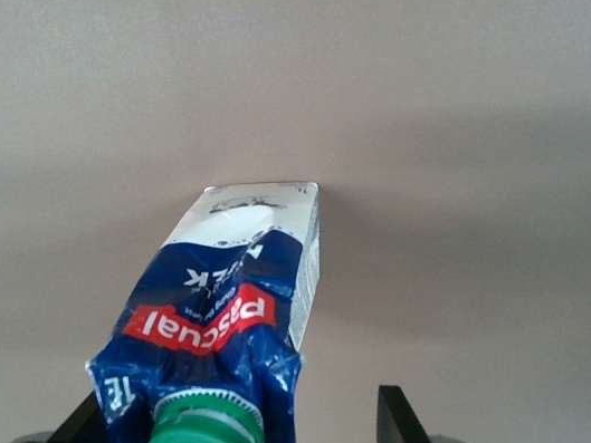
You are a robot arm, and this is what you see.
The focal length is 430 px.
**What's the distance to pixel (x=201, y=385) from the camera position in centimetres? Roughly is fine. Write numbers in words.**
eleven centimetres

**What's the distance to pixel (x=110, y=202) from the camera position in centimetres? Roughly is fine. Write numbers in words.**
twenty-nine centimetres

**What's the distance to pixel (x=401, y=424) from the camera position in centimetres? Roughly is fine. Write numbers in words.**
twelve centimetres

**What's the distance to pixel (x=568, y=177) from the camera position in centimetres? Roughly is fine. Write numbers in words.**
twenty-seven centimetres

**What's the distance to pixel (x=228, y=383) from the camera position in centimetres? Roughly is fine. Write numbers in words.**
eleven centimetres

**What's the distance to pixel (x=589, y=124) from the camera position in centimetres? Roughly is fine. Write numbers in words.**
twenty-six centimetres

